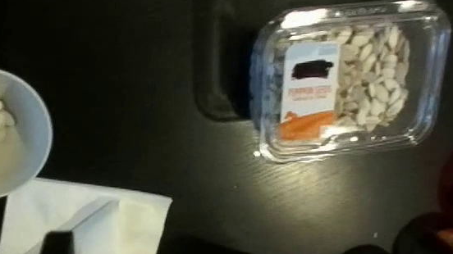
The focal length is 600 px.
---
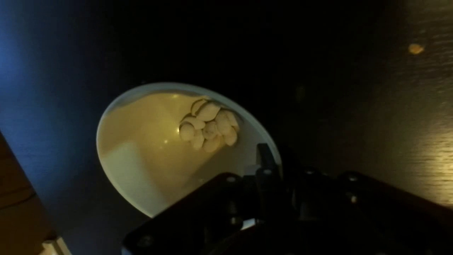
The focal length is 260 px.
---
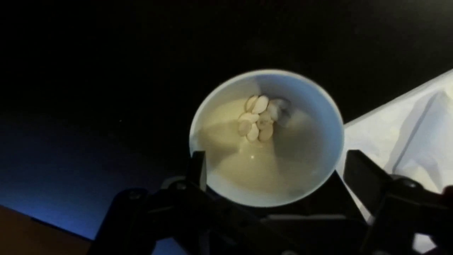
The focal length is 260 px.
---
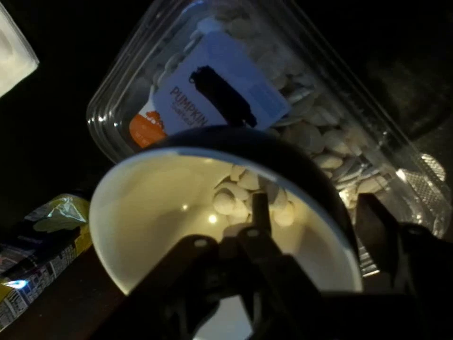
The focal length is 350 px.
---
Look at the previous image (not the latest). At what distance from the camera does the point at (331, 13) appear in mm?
213
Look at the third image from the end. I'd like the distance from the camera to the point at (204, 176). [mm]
205
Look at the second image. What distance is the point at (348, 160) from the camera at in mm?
225
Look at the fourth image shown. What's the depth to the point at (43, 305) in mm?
578
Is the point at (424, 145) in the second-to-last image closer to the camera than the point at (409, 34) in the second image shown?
no
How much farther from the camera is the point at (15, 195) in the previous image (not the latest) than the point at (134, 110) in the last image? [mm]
126
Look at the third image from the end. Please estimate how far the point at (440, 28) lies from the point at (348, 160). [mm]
113
